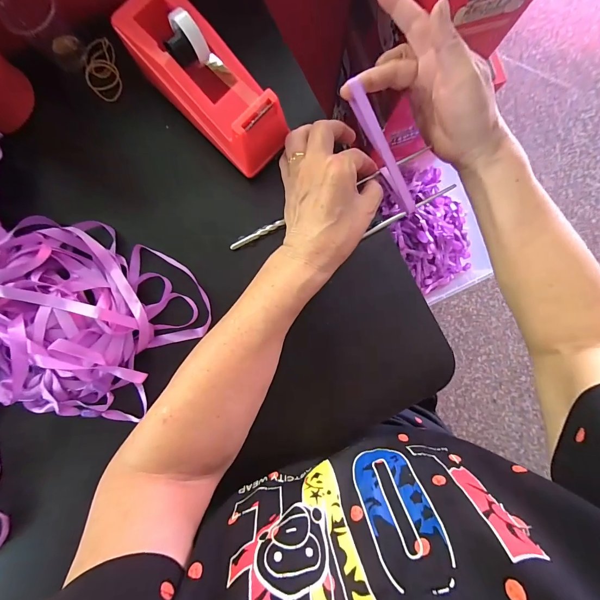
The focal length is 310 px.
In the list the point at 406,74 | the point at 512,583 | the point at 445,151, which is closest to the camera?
the point at 512,583

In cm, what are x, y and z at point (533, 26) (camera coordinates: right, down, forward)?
(86.9, -101.7, 116.9)

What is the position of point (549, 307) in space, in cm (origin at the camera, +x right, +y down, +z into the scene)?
(22.7, 0.7, 28.5)

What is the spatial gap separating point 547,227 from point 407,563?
0.282 metres

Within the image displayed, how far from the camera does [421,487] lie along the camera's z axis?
0.224m

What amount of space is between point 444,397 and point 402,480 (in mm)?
957

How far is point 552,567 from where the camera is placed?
6.32 inches

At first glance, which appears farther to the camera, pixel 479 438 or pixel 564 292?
pixel 479 438

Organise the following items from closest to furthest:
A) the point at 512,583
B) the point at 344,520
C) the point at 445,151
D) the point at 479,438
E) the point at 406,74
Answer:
the point at 512,583 < the point at 344,520 < the point at 406,74 < the point at 445,151 < the point at 479,438

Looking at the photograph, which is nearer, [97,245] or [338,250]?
[338,250]

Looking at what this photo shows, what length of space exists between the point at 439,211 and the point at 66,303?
26.00 inches

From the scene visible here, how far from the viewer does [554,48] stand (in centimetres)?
116.4

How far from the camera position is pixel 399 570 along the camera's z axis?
18.6cm

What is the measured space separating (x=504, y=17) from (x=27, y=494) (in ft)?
2.253

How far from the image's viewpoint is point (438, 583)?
17.4cm

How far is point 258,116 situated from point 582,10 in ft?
5.627

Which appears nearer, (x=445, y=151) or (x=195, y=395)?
(x=195, y=395)

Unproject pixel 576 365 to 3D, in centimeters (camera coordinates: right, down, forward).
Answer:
(22.4, 5.3, 25.4)

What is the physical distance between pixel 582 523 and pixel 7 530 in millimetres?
467

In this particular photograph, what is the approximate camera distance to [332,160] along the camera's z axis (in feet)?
0.822

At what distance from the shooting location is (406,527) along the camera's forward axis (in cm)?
20.4

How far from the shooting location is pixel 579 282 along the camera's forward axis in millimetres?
269

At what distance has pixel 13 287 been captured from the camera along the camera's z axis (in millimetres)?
264
